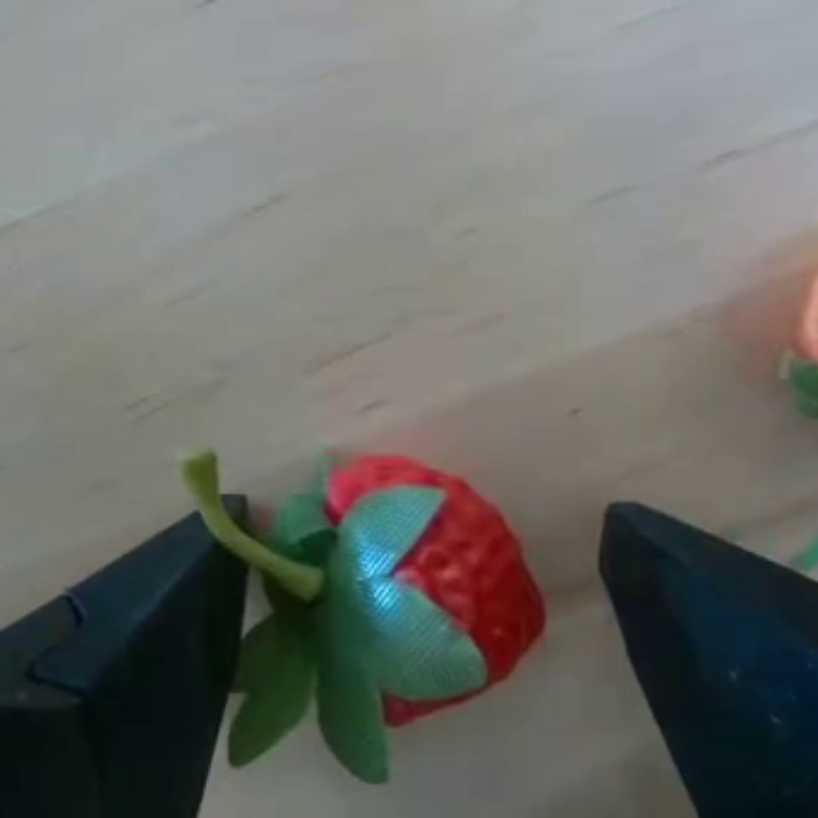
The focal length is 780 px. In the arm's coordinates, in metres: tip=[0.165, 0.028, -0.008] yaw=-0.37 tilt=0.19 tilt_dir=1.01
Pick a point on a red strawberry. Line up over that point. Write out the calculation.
Red strawberry: pixel (413, 603)
Going straight down, the gripper lands at: (431, 531)
Gap right in the picture ~ -0.005 m
Gap up in the picture ~ 0.000 m
Picture right, in the arm's axes = (cos(yaw), sin(yaw)) = (cos(-0.37), sin(-0.37)) = (0.932, -0.362)
Picture up, in the arm's axes = (-sin(yaw), cos(yaw)) = (0.362, 0.932)
Move = gap right * picture right + gap up * picture up = -0.005 * (0.932, -0.362) + 0.000 * (0.362, 0.932) = (-0.005, 0.002) m
New position = tip + move = (0.165, 0.028) + (-0.005, 0.002) = (0.160, 0.030) m
Length of the move = sqrt((-0.005)**2 + 0.002**2) = 0.005 m
Lined up before the move (within 0.02 m)? 0.005 < 0.02, so yes
